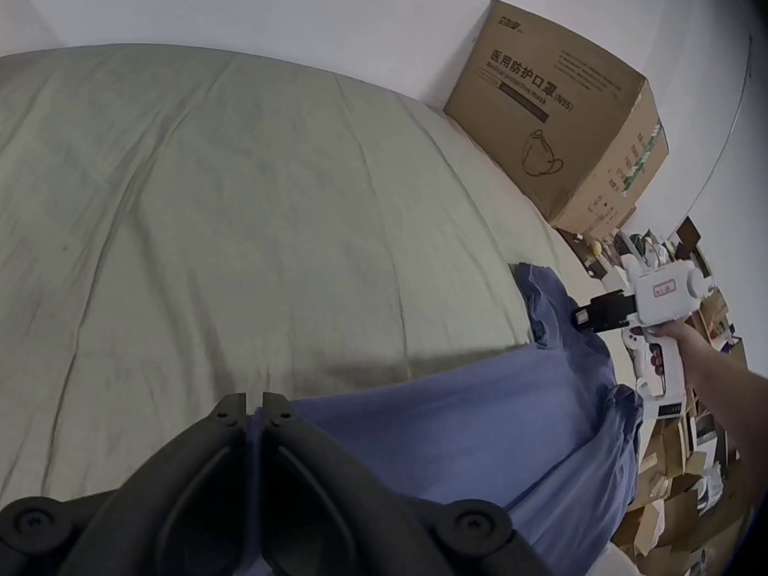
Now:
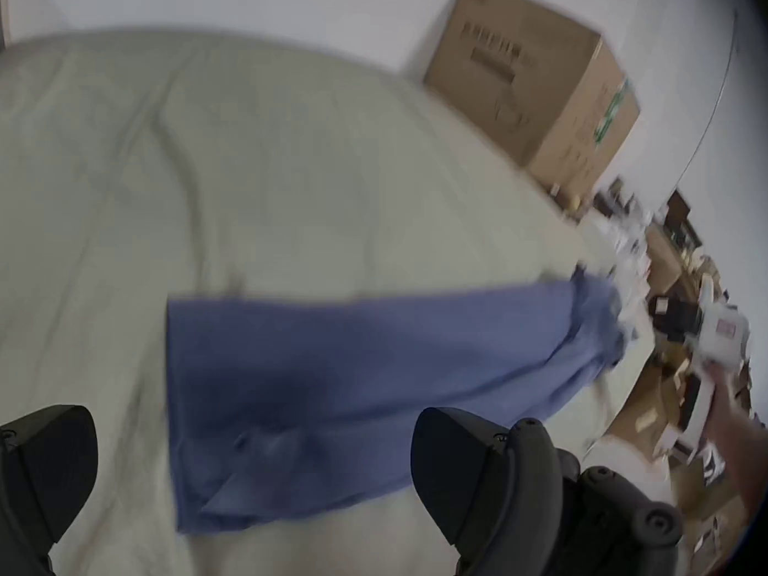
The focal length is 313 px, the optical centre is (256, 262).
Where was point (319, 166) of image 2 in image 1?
[352, 278]
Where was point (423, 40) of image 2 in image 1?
[446, 66]
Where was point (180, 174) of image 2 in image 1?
[170, 313]
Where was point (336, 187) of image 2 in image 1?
[374, 313]
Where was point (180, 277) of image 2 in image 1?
hidden
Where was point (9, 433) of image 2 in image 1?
on the gripper
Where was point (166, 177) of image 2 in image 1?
[150, 319]
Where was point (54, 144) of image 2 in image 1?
[6, 242]
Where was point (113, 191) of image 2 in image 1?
[80, 346]
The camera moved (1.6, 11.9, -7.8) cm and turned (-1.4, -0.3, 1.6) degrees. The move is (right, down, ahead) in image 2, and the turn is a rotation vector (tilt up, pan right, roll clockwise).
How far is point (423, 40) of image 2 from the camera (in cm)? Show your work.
Match in image 1: (446, 66)
Lens distortion: too large to triangulate
Depth by eye ≈ 87.7 cm
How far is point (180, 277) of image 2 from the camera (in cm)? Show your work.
Match in image 1: hidden, so can't triangulate
Depth by eye ≈ 22.2 cm
